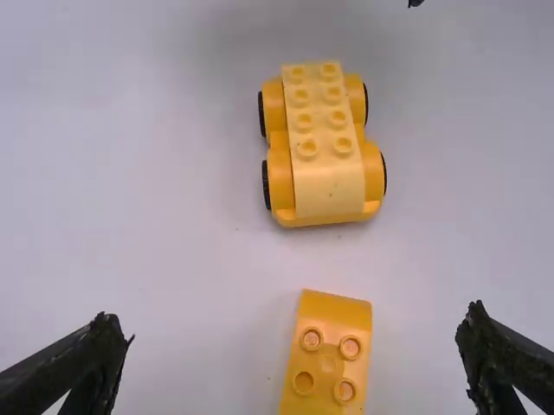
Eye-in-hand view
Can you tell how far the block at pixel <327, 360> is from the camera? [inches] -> 5.3 in.
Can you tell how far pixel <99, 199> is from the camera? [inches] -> 7.7 in.
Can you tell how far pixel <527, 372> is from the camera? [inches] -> 2.7 in.
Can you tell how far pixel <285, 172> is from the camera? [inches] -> 6.3 in.
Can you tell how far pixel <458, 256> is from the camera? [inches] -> 6.8 in.
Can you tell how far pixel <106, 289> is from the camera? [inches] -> 6.8 in.
